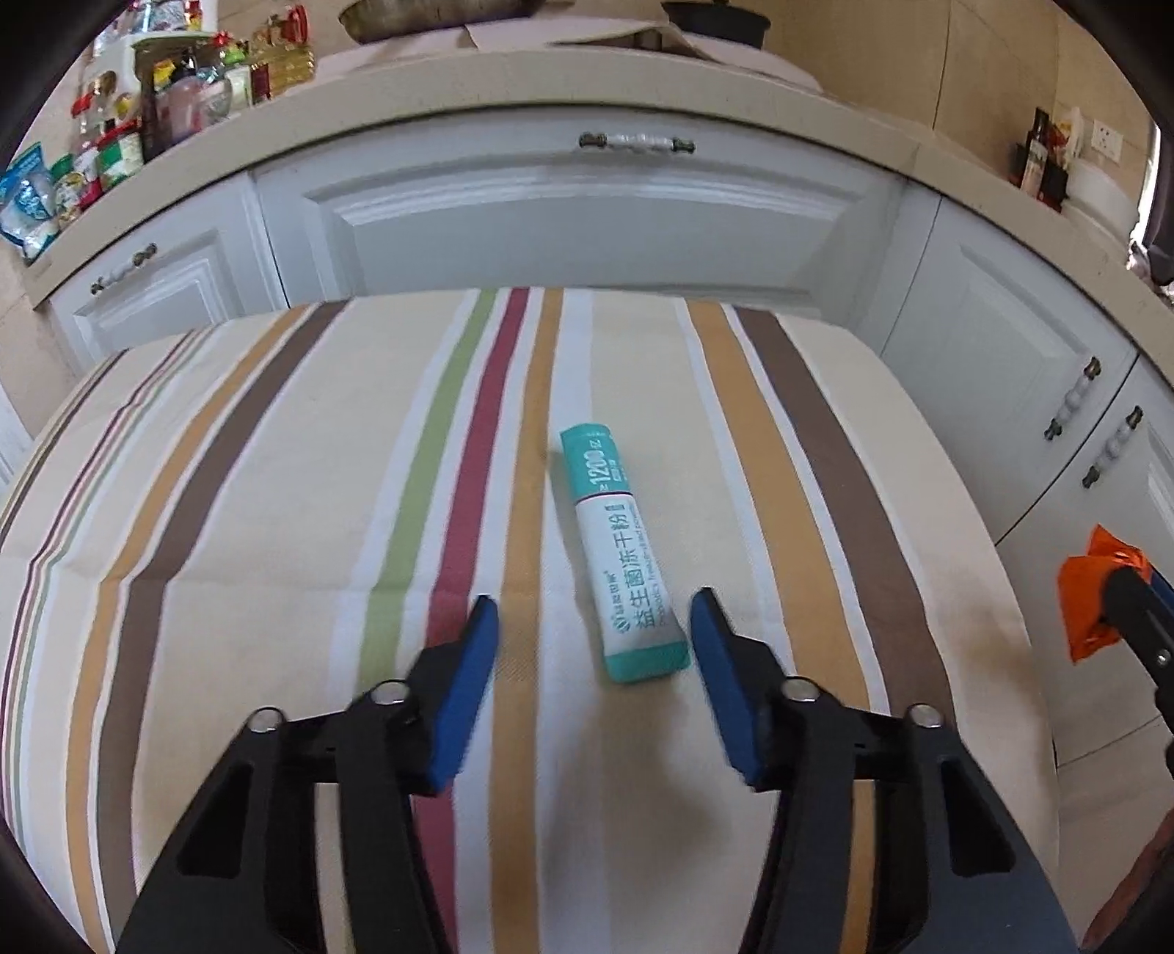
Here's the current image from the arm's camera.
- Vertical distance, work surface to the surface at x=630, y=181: 3 centimetres
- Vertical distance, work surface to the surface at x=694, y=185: 3 centimetres
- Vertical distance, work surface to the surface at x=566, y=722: 0 centimetres
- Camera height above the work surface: 12 centimetres
